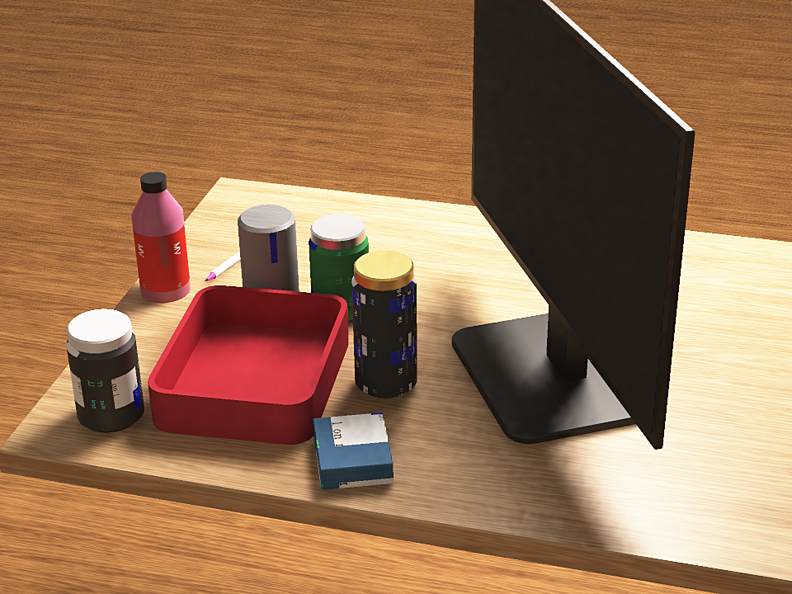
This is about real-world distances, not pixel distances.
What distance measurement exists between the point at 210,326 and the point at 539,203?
42.1 centimetres

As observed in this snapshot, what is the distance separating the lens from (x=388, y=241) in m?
1.874

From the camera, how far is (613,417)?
152.8 cm

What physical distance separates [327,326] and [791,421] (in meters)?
0.524

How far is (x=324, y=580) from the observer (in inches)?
92.84

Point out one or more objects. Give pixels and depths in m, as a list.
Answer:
- bottle (160,242): 1.710 m

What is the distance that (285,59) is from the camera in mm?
4217

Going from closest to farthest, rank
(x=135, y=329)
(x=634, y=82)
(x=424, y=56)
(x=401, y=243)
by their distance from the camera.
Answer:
(x=634, y=82) < (x=135, y=329) < (x=401, y=243) < (x=424, y=56)

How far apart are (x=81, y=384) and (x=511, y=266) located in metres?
0.576

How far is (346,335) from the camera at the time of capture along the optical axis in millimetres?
1655

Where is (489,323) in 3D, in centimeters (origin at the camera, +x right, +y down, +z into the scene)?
(10.8, 3.1, 168.5)

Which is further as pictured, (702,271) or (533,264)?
(702,271)

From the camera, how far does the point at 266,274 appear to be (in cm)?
168.0

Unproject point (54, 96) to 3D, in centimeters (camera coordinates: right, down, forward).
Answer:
(-93.3, -54.7, 401.3)

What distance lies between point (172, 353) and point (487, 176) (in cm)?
41.6

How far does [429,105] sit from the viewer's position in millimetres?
3934

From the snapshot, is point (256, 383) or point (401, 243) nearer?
point (256, 383)

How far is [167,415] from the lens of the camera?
4.987ft
